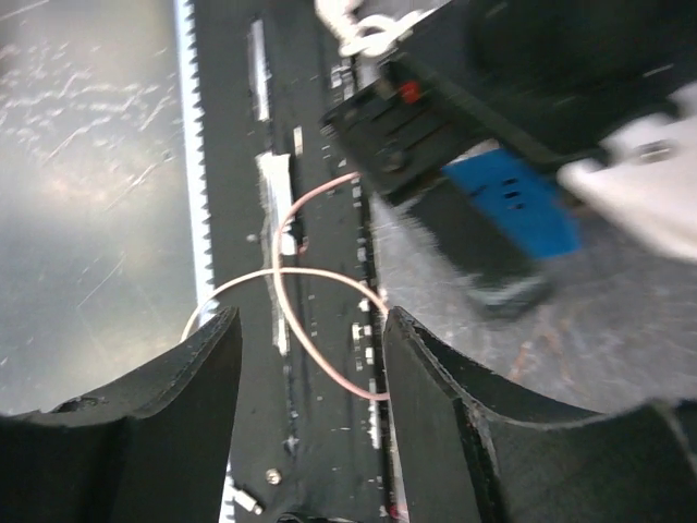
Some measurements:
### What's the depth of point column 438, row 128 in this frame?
Approximately 15.6cm

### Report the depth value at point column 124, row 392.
Approximately 7.8cm

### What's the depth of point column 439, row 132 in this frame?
Approximately 15.5cm

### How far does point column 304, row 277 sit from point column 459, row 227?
Approximately 19.2cm

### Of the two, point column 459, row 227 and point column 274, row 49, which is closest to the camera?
Point column 459, row 227

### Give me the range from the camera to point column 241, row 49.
Approximately 32.9cm

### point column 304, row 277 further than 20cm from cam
Yes

